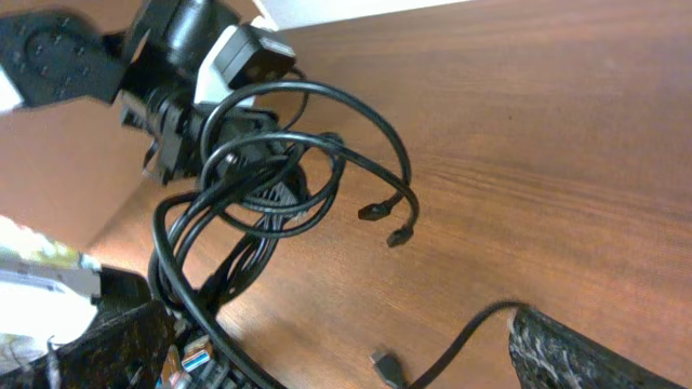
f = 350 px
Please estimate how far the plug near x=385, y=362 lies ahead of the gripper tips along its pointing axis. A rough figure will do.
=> Approximately 18 cm.
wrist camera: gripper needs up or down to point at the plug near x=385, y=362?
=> It has to go down to point at the plug near x=385, y=362.
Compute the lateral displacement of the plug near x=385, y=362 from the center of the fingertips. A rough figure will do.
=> From here, 4 cm to the right.
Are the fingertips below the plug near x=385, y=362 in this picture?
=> No.
